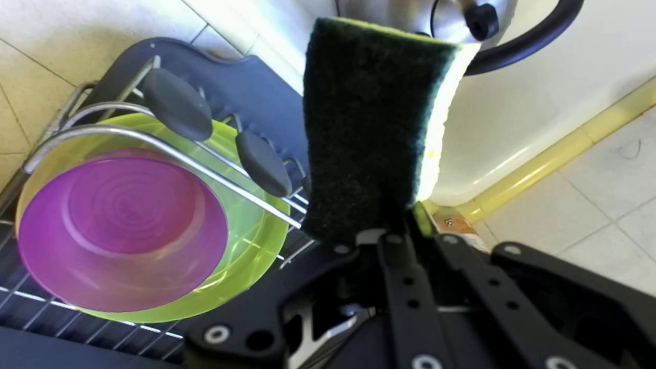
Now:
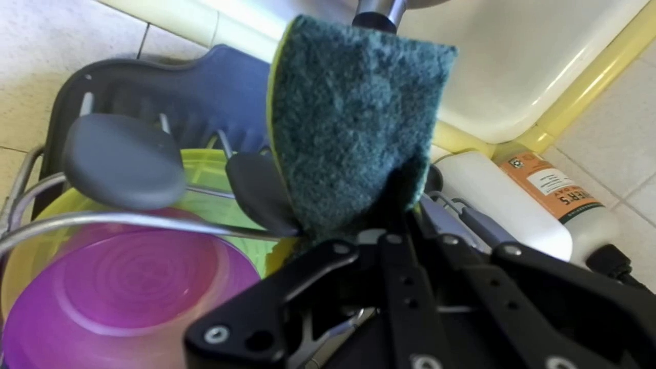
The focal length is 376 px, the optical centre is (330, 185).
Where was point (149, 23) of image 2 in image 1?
[208, 24]
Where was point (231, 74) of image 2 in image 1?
[254, 78]
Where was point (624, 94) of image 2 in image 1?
[542, 194]
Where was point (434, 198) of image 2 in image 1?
hidden
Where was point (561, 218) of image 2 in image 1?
hidden
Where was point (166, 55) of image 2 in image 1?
[210, 50]
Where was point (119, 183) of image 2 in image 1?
[177, 113]
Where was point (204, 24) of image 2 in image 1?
[246, 38]
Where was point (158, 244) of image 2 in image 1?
[154, 185]
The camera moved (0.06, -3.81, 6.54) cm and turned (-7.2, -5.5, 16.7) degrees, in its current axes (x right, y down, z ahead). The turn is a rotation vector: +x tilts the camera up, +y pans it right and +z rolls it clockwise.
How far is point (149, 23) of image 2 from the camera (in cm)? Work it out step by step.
Same point in image 1: (208, 24)
Lens distortion: small
Without the rotation = (208, 24) rotated by (7.2, 5.5, -16.7) degrees = (192, 11)
Disparity in x = 192 - 149 = 43 px
Pixels from centre = 192 - 330 = -138 px
Depth = (focal length · move right - pixels from centre · move ahead) / disparity = (376 · 0.06 - (-138) · 6.54) / 43 = (22.56 - (-902.52)) / 43 = 925.08 / 43 = 21.5 cm
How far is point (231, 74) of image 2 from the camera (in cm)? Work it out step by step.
Same point in image 1: (254, 78)
Lens distortion: small
Without the rotation = (254, 78) rotated by (7.2, 5.5, -16.7) degrees = (253, 50)
Disparity in y = 50 - 74 = -24 px
Pixels from centre = 50 - 185 = -135 px
Depth = (focal length · move down - pixels from centre · move ahead) / disparity = (376 · (-3.81) - (-135) · 6.54) / (-24) = (-1432.56 - (-882.9)) / (-24) = -549.66 / (-24) = 22.9 cm
